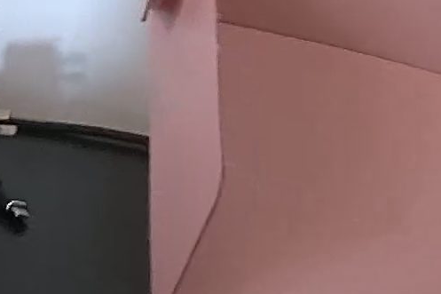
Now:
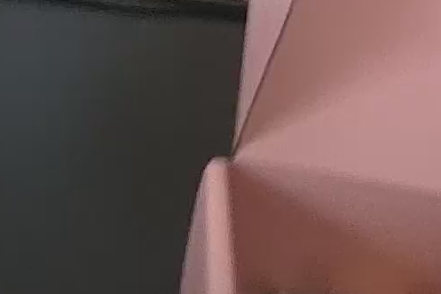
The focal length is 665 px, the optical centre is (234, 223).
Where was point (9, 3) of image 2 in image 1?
[82, 149]
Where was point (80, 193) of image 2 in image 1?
out of view
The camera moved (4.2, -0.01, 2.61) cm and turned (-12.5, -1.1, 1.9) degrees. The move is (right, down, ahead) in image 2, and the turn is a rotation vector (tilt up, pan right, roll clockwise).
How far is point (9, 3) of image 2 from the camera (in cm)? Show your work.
Match in image 1: (82, 149)
Lens distortion: too large to triangulate
Estimated depth ≈ 35.4 cm
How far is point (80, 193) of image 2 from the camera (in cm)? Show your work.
Match in image 1: out of view, so can't triangulate
Estimated depth ≈ 25.0 cm
